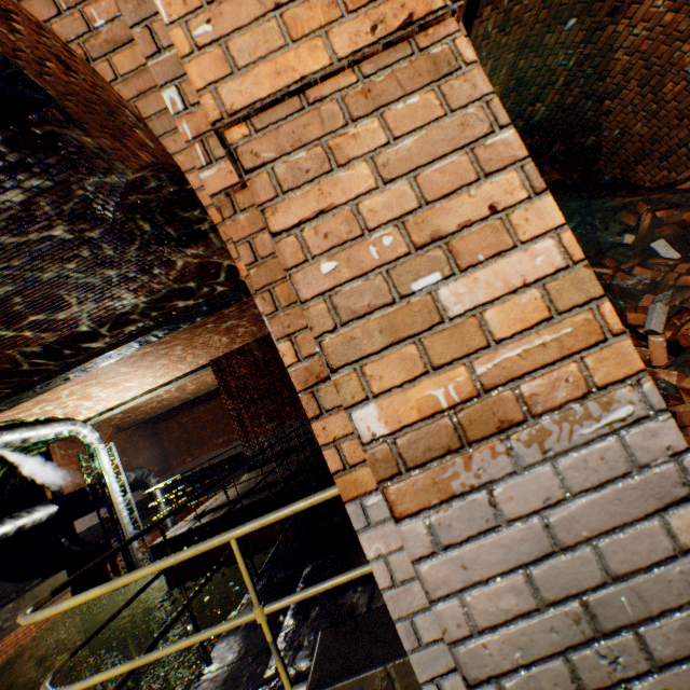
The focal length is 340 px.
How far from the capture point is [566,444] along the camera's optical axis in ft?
2.53

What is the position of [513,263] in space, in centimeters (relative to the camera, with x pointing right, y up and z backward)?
(40, 19, -82)

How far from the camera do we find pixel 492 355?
2.64 ft

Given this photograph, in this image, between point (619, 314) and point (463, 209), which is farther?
point (619, 314)

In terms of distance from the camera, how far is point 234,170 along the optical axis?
1178mm

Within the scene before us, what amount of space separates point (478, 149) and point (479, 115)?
0.28ft

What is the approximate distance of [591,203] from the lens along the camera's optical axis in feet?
15.6

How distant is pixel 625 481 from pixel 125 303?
23.1 feet

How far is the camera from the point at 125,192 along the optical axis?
147 inches

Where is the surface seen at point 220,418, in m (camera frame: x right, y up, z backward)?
(-7.92, -4.70, -21.94)

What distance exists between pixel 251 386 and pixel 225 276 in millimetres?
5913

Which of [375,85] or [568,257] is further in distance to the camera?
[375,85]

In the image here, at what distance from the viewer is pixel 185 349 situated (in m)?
10.5

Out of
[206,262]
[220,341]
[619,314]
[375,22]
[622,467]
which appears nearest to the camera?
[622,467]

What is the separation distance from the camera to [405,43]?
2.91 feet

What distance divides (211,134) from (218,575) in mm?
10751

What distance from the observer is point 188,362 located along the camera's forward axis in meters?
11.4

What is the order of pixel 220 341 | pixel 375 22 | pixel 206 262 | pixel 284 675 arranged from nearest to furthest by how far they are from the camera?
pixel 375 22 → pixel 284 675 → pixel 206 262 → pixel 220 341

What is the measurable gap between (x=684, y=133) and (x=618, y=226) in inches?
60.3

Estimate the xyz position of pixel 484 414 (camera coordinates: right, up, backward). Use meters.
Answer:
(0.32, -0.16, -0.79)

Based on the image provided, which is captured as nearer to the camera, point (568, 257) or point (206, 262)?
point (568, 257)

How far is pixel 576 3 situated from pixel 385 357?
210 inches

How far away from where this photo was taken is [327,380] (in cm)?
112
